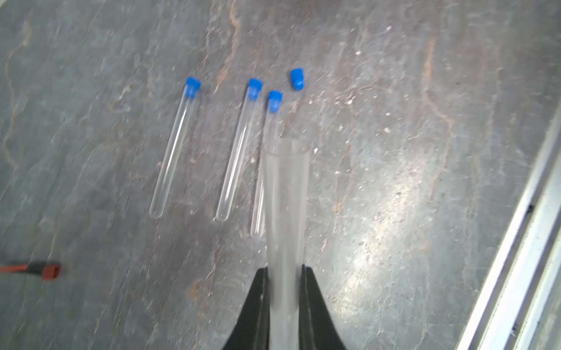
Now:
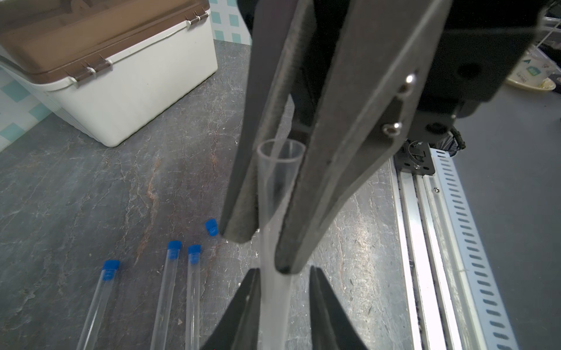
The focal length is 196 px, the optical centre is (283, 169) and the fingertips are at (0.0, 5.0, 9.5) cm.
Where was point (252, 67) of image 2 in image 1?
out of view
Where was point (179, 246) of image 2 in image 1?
[259, 89]
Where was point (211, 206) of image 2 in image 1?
[300, 54]
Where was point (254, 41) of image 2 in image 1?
out of view
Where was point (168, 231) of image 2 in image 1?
[248, 69]
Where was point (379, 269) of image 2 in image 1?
[485, 196]
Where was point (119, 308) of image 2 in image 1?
[200, 127]
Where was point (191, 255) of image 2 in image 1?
[271, 101]
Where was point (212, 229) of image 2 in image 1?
[298, 82]
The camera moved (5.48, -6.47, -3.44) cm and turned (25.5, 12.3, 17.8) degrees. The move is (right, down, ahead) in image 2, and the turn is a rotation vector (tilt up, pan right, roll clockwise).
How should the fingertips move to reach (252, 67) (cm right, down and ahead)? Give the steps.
Match in image 1: out of view, so can't triangulate
Estimated depth ~ 7.6 cm
Right of the camera ~ -1.2 cm
Down from the camera ~ -3.7 cm
From the fingertips = (right, down, depth) - fingertips = (-1.2, -3.7, 7.6) - (0.0, 5.0, 9.5) = (-1.2, -8.7, -1.9) cm
Would the fingertips close on that exact spot? no
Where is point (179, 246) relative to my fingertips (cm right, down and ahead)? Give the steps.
Match in image 1: (259, 89)
Lens distortion: small, but non-square pixels can throw off triangulation
Estimated depth ~ 27.3 cm
Right of the camera ~ -14.6 cm
Down from the camera ~ 10.1 cm
From the fingertips = (right, down, depth) - fingertips = (-14.6, 10.1, 27.3) - (0.0, 5.0, 9.5) = (-14.6, 5.1, 17.8) cm
Would the fingertips close on that exact spot? no
